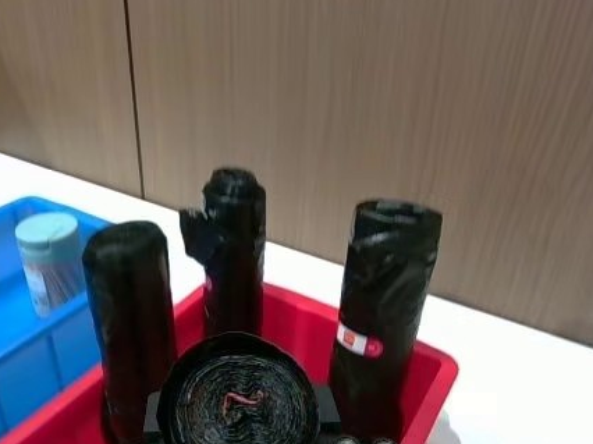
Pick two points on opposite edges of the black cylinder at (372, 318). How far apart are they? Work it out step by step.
Real size ≈ 4.2 cm
Opposite edges: (339, 312), (416, 327)
Size in pixels = √((416 - 339)² + (327 - 312)²) = 78 px
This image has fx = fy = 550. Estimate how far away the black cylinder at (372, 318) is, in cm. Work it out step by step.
Depth = focal length × real size / size in pixels = 550 × 4.2 / 78 = 29.6 cm
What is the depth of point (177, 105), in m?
0.581
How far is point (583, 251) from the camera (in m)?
0.413
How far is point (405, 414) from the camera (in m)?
0.333
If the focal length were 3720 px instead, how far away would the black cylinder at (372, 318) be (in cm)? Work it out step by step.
Depth = focal length × real size / size in pixels = 3720 × 4.2 / 78 = 200.3 cm
